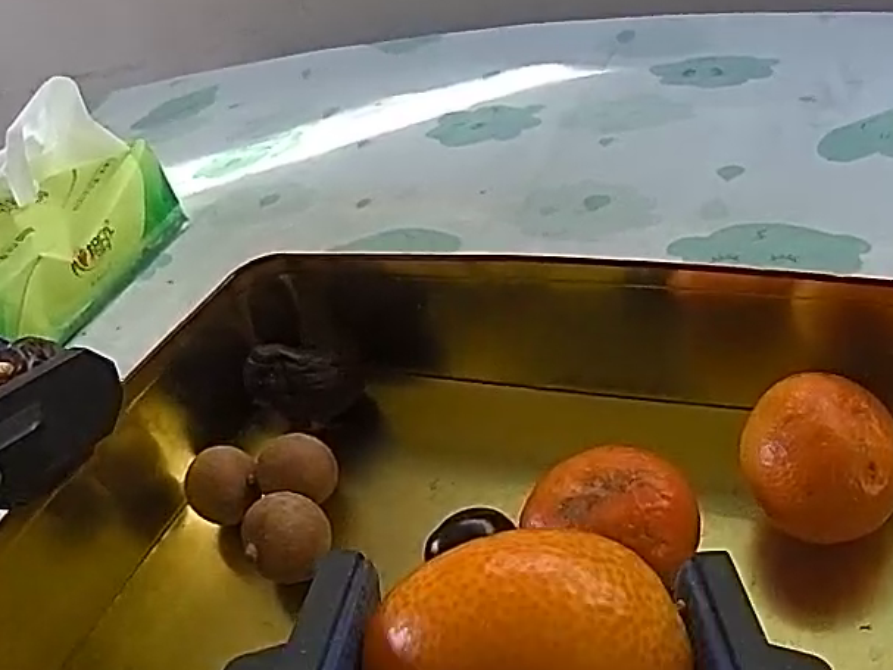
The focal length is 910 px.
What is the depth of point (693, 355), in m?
0.249
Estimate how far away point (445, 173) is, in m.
0.429
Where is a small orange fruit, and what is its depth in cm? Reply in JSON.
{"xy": [623, 496], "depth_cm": 19.9}
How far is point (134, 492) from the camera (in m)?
0.255
